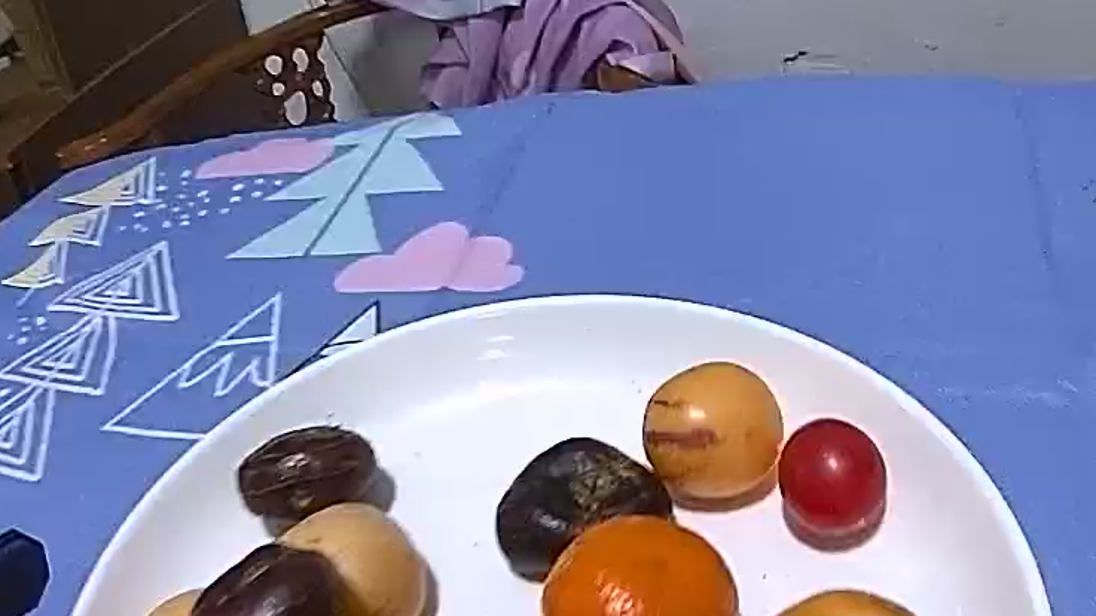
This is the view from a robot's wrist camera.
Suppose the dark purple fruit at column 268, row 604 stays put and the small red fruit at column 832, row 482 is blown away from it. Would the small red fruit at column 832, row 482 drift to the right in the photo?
yes
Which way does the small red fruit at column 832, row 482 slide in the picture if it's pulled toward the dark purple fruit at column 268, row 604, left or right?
left
